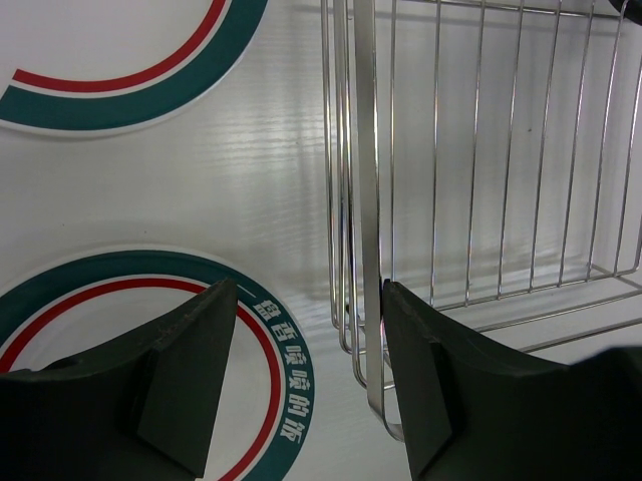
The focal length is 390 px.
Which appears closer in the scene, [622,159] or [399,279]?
[399,279]

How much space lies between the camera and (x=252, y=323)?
24.4 centimetres

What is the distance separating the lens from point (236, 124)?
0.737 ft

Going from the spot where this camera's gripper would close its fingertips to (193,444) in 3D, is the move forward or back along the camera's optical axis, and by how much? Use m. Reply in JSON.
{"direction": "back", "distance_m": 0.053}

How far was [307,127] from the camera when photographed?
0.238 m

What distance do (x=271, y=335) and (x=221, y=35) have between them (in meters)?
0.177

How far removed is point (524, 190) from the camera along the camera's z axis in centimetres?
30.2

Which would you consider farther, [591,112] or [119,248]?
[591,112]

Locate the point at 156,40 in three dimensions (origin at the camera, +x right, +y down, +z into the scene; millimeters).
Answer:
(-87, -104, 202)

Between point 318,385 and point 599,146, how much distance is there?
0.969ft

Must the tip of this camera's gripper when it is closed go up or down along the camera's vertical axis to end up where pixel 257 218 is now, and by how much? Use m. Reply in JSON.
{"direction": "up", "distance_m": 0.032}

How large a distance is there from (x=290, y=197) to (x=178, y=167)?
0.220ft

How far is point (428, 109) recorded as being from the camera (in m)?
0.263

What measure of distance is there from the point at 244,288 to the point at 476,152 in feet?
0.617

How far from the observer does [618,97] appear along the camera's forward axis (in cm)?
31.7

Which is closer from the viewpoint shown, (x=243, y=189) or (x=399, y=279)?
(x=243, y=189)

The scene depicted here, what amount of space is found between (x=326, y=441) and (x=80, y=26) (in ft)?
0.966

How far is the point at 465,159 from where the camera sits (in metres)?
0.280

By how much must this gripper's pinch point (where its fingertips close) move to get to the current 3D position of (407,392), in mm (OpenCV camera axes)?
(27, 19, -52)

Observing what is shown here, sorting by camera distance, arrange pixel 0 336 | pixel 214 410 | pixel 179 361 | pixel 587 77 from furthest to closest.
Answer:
1. pixel 587 77
2. pixel 0 336
3. pixel 214 410
4. pixel 179 361

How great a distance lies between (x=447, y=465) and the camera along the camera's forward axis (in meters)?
0.074

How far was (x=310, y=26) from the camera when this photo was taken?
0.228m

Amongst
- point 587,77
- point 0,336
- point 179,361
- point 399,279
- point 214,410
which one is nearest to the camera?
point 179,361

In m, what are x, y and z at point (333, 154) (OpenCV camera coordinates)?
(0.005, -0.054, 0.247)

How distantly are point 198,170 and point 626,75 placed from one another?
1.124 ft

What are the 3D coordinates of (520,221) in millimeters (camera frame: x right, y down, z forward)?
(153, -15, 307)

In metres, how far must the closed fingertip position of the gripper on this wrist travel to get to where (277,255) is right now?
0.101
